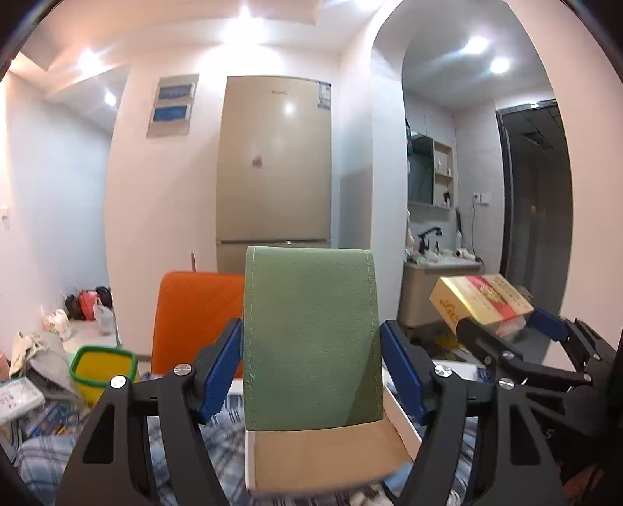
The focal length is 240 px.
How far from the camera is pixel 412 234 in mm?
1803

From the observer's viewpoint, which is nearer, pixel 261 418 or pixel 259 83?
pixel 261 418

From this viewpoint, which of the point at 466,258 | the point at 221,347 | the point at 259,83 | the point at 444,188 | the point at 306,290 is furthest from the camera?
the point at 444,188

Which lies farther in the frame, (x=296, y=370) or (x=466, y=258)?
(x=466, y=258)

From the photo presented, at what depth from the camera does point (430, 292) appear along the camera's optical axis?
54.88 inches

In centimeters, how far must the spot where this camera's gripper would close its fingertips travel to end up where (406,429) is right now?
31.2

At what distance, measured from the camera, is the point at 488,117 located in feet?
4.503

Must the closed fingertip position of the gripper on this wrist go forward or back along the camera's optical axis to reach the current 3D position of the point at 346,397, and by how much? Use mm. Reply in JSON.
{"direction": "back", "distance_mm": 31}

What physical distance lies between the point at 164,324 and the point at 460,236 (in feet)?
6.951

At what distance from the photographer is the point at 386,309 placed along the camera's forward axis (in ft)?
4.392

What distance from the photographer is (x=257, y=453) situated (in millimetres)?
259

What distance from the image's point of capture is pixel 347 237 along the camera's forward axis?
1518 mm

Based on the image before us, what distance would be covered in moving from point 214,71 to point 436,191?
199.6 centimetres

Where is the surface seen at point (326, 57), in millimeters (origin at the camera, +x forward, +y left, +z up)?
(1385, -130, 1595)

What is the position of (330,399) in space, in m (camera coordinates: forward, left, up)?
(0.099, -0.009, -0.066)

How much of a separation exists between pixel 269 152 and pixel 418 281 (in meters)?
1.107

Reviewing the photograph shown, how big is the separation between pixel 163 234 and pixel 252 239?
30.43 inches

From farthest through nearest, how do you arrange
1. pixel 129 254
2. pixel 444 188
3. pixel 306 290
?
pixel 444 188
pixel 129 254
pixel 306 290

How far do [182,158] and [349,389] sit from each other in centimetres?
161.3

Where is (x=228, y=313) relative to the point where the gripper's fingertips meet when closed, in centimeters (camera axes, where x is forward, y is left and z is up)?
(48.7, 22.3, -11.1)

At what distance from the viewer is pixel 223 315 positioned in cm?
61.7

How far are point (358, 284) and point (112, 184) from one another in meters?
1.798

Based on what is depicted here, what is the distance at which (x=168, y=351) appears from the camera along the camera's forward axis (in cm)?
59.7

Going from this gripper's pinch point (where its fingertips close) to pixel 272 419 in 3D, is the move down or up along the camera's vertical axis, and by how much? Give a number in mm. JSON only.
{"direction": "down", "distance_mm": 39}

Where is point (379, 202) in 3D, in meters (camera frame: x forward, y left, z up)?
(1.219, -0.369, 0.308)

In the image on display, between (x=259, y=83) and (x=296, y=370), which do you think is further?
(x=259, y=83)

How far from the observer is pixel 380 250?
4.144 feet
